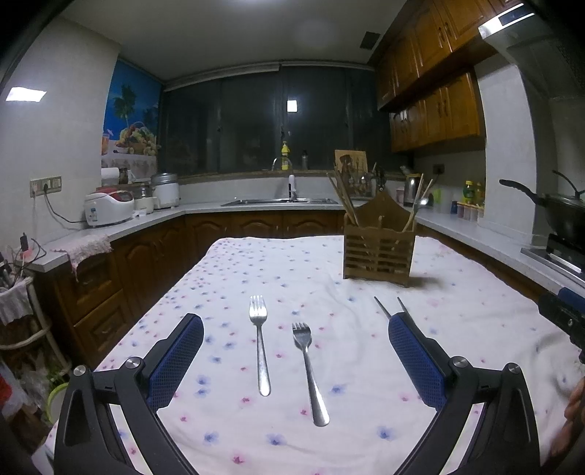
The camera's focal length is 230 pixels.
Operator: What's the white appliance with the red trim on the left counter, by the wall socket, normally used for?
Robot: Cooking rice
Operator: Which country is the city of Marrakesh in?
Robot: Marrakesh is in Morocco.
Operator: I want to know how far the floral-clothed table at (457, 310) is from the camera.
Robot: 305 millimeters
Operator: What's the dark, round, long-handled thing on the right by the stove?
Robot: It's a wok or similar pan.
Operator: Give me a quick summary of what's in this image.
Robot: A gripper's black fingertips frame a kitchen with dark wood cabinets and a table with a floral cloth, on which lie a spoon, a fork, a pair of dark sticks and a woven basket.
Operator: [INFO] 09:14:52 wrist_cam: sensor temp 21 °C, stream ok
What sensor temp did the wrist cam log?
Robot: It logged 21 °C.
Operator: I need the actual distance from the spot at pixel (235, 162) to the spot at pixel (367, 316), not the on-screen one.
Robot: 2039 millimeters
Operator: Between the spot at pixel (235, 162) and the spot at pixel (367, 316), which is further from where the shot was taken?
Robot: the spot at pixel (235, 162)
